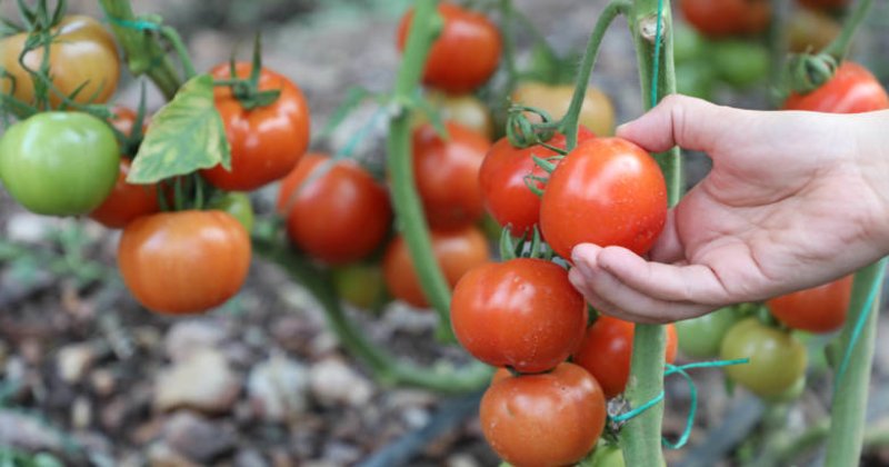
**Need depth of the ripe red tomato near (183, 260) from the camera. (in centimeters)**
It's roughly 83.6 centimeters from the lens.

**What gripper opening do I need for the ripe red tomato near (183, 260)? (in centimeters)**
I'd say 7.6 centimeters.

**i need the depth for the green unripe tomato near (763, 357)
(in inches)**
35.5 inches from the camera.

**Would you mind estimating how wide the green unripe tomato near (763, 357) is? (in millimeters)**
53 millimeters wide.

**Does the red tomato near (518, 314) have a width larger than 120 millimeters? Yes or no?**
No

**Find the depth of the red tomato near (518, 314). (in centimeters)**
I'd say 73.2 centimeters.

